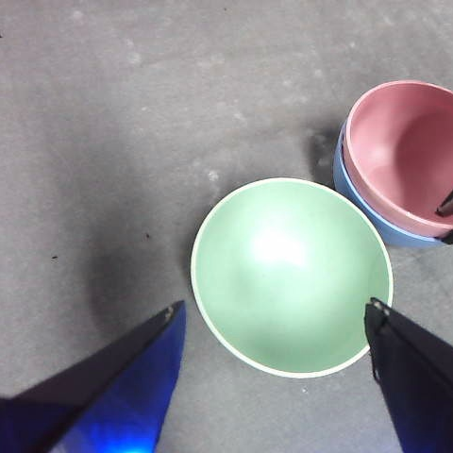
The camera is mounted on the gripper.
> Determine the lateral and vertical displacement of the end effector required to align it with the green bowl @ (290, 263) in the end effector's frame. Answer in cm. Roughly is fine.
1 cm to the right / 9 cm down
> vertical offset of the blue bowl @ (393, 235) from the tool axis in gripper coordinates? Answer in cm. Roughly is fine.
6 cm down
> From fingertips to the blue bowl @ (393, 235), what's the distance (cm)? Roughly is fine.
24 cm
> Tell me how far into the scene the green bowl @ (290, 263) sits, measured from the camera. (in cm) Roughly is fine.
38 cm
